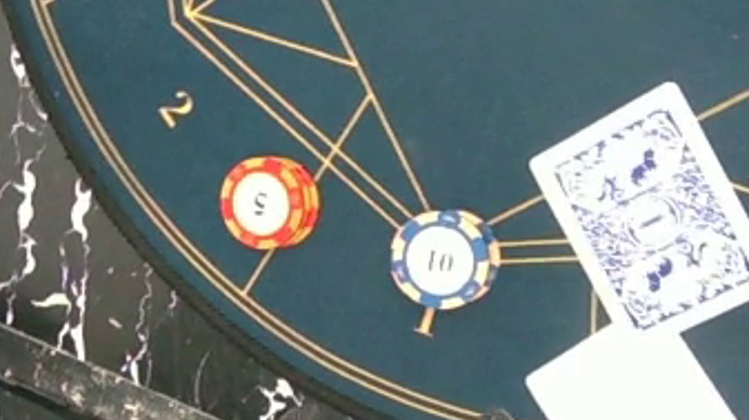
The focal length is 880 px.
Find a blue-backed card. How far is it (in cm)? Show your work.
Location: (641, 196)
Endpoints: (600, 120), (706, 318)
Span in pixels = √((706 − 600)² + (318 − 120)²) = 225 px
Real span ≈ 8.8 cm
Distance = focal length × real span / span in pixels = 880 × 8.8 / 225 = 34.4 cm
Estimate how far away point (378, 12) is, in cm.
36.2
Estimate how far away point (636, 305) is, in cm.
35.0
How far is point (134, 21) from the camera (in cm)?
39.9
